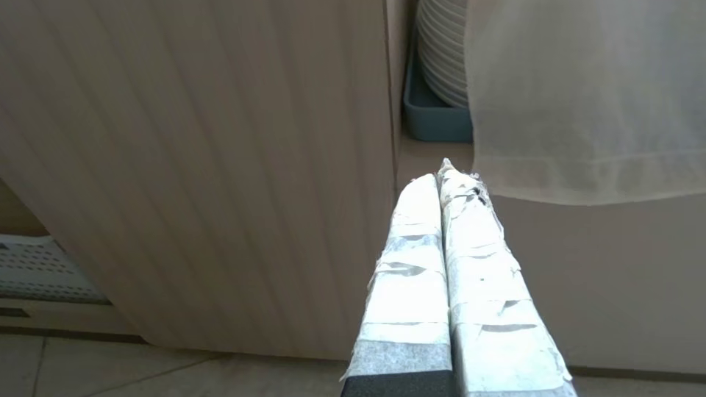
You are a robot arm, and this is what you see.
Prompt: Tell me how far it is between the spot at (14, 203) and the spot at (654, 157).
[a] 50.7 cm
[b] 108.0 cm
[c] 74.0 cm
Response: [c] 74.0 cm

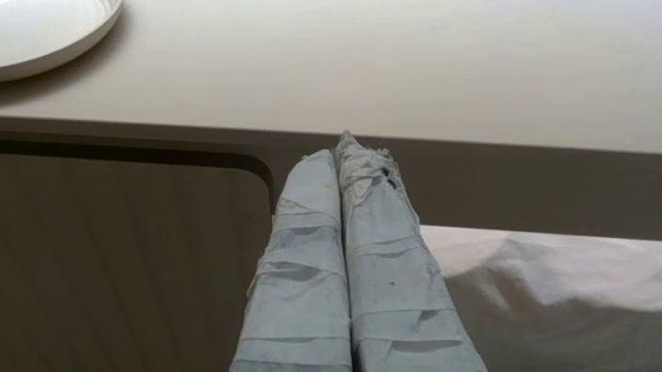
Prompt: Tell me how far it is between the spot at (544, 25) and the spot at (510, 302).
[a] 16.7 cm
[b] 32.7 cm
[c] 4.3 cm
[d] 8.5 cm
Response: [b] 32.7 cm

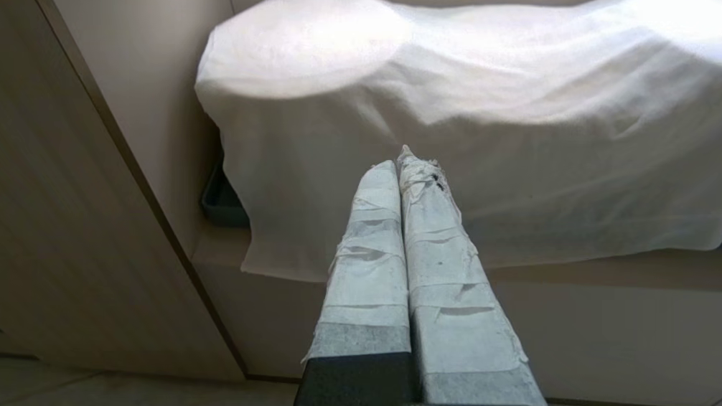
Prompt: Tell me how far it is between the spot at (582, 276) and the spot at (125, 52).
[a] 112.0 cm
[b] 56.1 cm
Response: [b] 56.1 cm

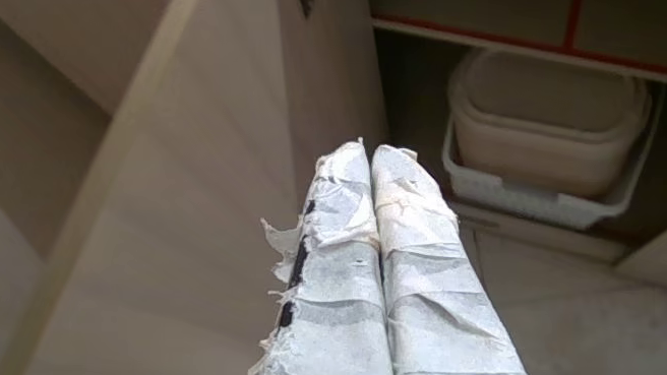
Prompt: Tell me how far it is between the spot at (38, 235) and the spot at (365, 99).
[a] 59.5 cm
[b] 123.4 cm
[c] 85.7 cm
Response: [a] 59.5 cm

